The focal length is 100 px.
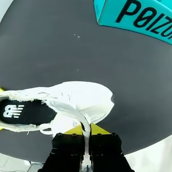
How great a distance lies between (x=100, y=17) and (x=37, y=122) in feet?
1.049

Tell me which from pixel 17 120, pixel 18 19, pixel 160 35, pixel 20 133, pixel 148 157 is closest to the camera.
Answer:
pixel 17 120

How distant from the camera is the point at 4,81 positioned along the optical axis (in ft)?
0.735

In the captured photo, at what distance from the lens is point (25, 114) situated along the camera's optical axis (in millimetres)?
191

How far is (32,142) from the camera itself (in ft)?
0.706

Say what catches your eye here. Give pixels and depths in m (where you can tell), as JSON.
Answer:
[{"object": "sneaker", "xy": [72, 103]}, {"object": "black insole", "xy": [21, 113], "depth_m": 0.189}, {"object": "white shoelace", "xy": [83, 121]}]

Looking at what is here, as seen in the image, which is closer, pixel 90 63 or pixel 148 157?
pixel 90 63

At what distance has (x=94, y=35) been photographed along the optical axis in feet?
0.900

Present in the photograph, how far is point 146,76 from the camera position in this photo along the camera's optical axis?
0.281 m

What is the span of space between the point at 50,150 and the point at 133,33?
447mm

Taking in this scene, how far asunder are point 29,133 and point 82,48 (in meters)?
0.265

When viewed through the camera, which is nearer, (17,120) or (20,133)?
(17,120)

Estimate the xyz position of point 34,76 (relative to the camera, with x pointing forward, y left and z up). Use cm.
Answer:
(23.8, 13.1, 2.4)

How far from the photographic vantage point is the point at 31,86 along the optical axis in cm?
23.4

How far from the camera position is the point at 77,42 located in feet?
0.868

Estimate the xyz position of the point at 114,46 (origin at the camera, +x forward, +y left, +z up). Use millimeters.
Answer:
(278, -82, 117)

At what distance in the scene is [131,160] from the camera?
98.0 centimetres

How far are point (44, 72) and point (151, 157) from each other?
68.24 inches
